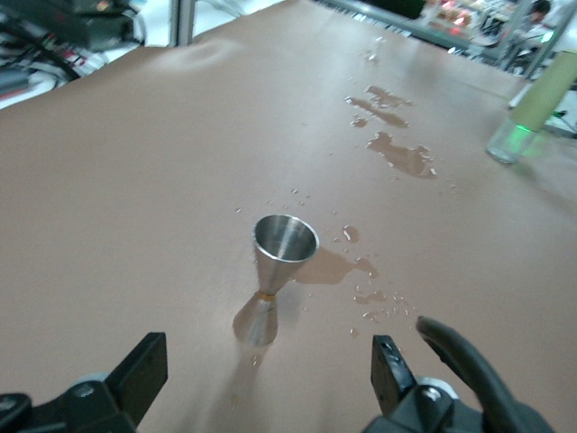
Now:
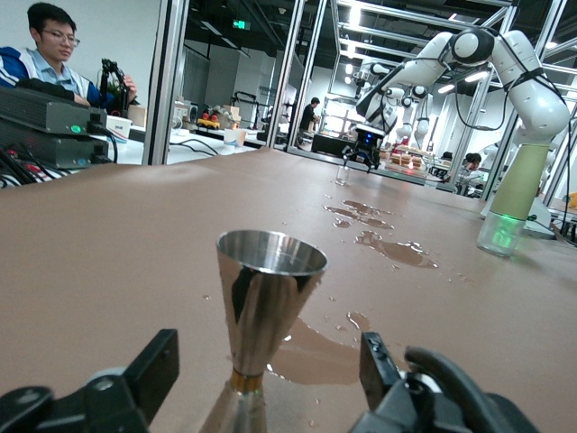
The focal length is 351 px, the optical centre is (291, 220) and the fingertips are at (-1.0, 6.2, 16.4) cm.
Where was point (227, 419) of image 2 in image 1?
[254, 312]
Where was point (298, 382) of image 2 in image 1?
[299, 281]
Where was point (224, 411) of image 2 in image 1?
[253, 310]
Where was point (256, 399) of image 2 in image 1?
[272, 304]
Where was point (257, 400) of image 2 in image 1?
[272, 304]
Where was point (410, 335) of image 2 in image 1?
[388, 247]
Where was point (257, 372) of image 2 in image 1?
[273, 292]
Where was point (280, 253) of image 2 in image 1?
[292, 227]
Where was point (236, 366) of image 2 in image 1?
[261, 289]
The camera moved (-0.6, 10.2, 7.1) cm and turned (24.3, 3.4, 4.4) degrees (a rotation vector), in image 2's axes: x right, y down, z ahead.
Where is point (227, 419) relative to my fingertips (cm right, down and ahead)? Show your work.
In image 1: (254, 312)
Lens distortion: small
With the camera's turn undone = (254, 312) rotated by (-24.3, -3.4, -4.4) degrees = (236, 510)
Parallax in y = 510 - 419 = 91 px
Pixels from centre = 510 - 220 = 290 px
Depth = (focal length * move down - pixels from centre * move ahead) / parallax = (351 * 10.2 - 290 * 7.1) / 91 = (3580.2 - 2059) / 91 = 1521.2 / 91 = 16.7 cm
Right of the camera = (x - centre x) * depth / focal length = (227 - 291) * 16.7 / 351 = -3.0 cm
Down from the camera = (y - centre y) * depth / focal length = (419 - 220) * 16.7 / 351 = 9.5 cm
From the fingertips = (right, down, depth) - fingertips = (-3.0, 9.5, 16.7) - (-1.0, 6.2, 16.4) = (-2.0, 3.3, 0.3) cm
Between the fingers? no
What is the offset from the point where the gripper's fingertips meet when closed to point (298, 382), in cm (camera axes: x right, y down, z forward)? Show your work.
In image 1: (299, 281)
Lens distortion: small
With the camera's turn undone = (299, 281) rotated by (-24.3, -3.4, -4.4) degrees = (289, 458)
Parallax in y = 458 - 382 = 76 px
Pixels from centre = 458 - 220 = 238 px
Depth = (focal length * move down - pixels from centre * move ahead) / parallax = (351 * 10.2 - 238 * 7.1) / 76 = (3580.2 - 1689.8) / 76 = 1890.4 / 76 = 24.9 cm
Right of the camera = (x - centre x) * depth / focal length = (298 - 291) * 24.9 / 351 = 0.5 cm
Down from the camera = (y - centre y) * depth / focal length = (382 - 220) * 24.9 / 351 = 11.5 cm
From the fingertips = (right, down, depth) - fingertips = (0.5, 11.5, 24.9) - (-1.0, 6.2, 16.4) = (1.5, 5.3, 8.5) cm
Between the fingers? no
